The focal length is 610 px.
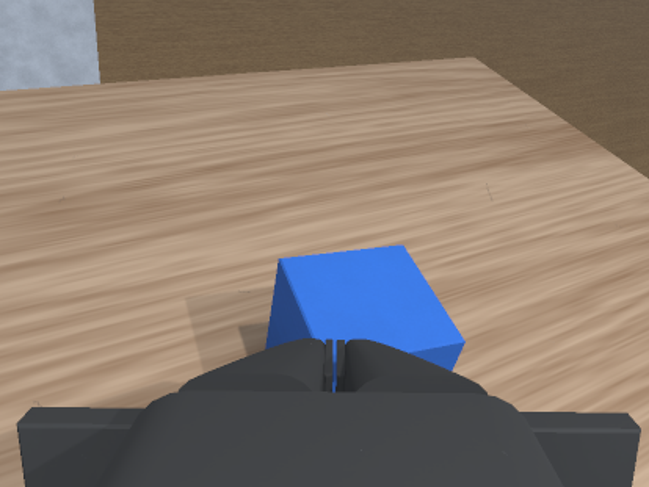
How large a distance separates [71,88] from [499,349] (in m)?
0.24

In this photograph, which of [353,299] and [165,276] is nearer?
[353,299]

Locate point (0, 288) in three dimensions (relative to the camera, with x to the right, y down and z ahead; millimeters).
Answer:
(-106, 15, 206)

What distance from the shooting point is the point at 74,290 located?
0.689 ft

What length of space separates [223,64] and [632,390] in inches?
88.67

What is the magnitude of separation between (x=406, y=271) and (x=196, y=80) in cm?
20.9

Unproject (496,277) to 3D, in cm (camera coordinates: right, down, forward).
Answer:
(7.1, 1.4, 25.1)

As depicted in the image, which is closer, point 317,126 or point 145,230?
point 145,230

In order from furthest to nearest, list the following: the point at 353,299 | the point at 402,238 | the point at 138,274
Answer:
the point at 402,238 → the point at 138,274 → the point at 353,299

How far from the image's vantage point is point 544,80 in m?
2.72

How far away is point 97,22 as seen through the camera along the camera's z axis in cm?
239.1

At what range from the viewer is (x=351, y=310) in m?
0.17

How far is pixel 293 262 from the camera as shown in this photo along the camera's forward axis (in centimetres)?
17.7

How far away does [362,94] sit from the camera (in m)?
0.36

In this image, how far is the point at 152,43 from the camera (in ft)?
7.66

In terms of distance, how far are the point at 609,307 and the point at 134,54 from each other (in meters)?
2.26

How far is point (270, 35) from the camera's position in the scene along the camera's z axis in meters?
2.58
